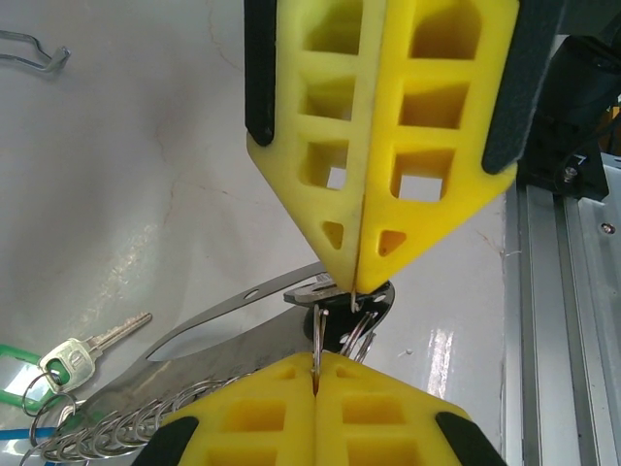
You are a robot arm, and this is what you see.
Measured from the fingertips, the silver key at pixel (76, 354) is 15 centimetres away.
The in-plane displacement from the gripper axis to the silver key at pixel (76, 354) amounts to 12 centimetres left and 6 centimetres down.
